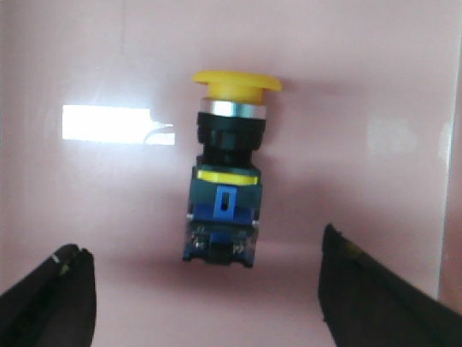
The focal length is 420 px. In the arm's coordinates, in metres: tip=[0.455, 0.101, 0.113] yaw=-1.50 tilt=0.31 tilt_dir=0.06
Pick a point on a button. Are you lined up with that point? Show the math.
Button: at (226, 177)
Going straight down, the gripper lands at: (205, 232)
Error right in the image ≈ 0.009 m
Error up in the image ≈ 0.022 m
Image right, in the arm's axes = (cos(yaw), sin(yaw)) = (cos(-1.50), sin(-1.50)) = (0.071, -0.997)
Image up, in the arm's axes = (-sin(yaw), cos(yaw)) = (0.997, 0.071)
Move = error right * image right + error up * image up = 0.009 * (0.071, -0.997) + 0.022 * (0.997, 0.071) = (0.023, -0.007) m
Goal = tip + move = (0.455, 0.101) + (0.023, -0.007) = (0.478, 0.094) m
Distance to move = sqrt(0.023^2 + (-0.007)^2) = 0.024 m
Lined up (within 0.02 m)? 0.024 >= 0.02, so no
